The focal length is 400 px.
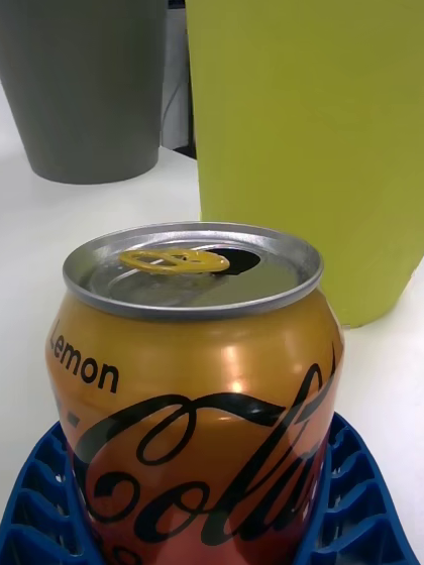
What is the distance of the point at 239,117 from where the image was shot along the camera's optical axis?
0.673 ft

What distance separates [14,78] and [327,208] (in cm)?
35.0

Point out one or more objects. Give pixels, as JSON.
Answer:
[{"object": "can", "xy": [200, 398]}]

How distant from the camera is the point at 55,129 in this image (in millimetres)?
408

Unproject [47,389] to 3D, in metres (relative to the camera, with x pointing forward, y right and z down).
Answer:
(0.229, -0.096, 0.063)

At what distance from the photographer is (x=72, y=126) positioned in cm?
40.3

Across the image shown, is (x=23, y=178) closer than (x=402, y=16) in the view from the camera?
No

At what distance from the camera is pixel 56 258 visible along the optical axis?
334mm

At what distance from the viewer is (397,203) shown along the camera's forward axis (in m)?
0.212

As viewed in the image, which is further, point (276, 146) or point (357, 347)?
point (357, 347)

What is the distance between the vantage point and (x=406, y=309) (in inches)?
11.69

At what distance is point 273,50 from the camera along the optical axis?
0.173 meters

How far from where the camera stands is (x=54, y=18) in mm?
335

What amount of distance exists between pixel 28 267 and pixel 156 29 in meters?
0.264

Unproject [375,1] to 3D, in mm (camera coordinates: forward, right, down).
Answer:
(147, 61, -105)

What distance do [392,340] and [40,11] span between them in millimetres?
388

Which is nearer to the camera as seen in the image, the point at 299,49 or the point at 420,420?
the point at 299,49
